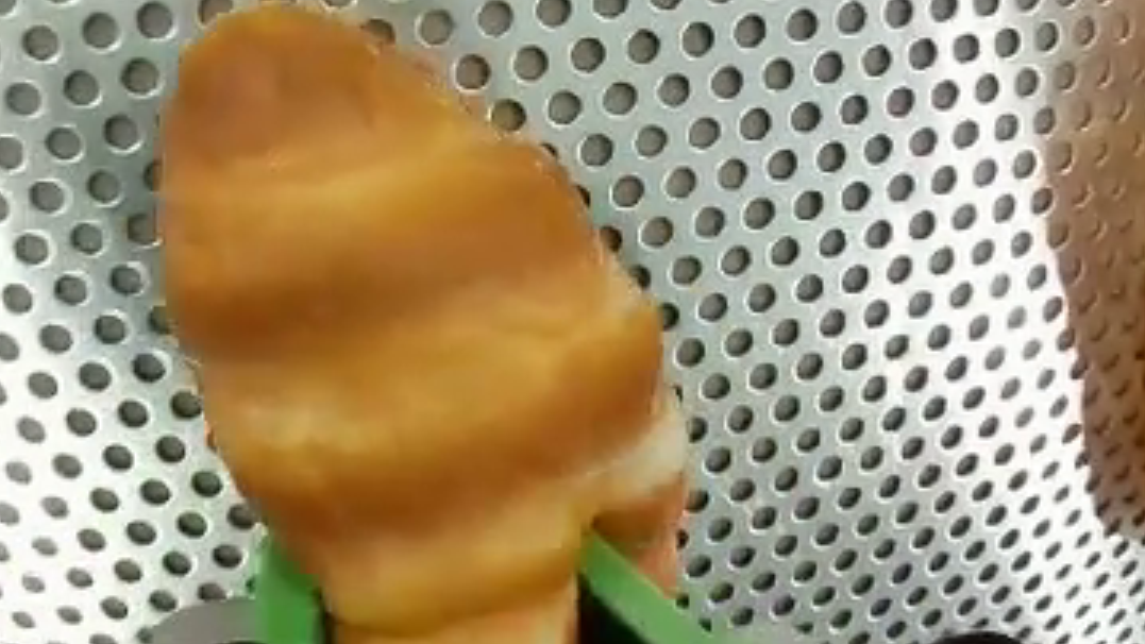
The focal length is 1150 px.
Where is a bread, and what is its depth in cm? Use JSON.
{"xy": [422, 349], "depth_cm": 11.4}
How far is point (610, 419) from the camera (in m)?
0.12
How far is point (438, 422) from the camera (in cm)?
11.3
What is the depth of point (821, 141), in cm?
16.6
